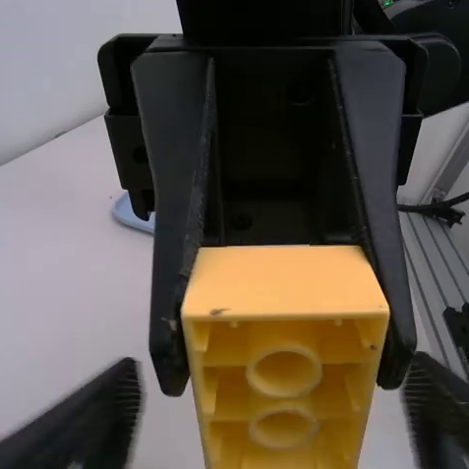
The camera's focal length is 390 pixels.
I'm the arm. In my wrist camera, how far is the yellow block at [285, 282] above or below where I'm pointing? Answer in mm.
up by 37
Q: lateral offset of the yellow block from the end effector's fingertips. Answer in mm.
right by 2
